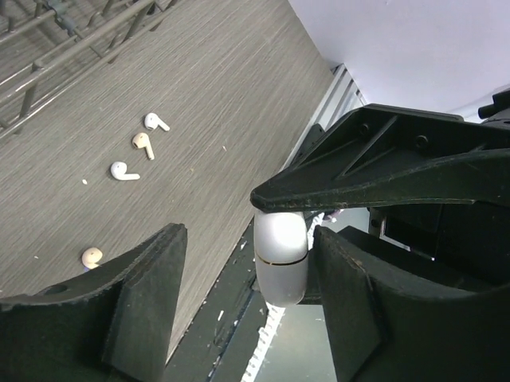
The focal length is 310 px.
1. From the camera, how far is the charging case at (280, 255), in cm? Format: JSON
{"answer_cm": 12.1}
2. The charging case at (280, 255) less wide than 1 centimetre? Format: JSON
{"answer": false}
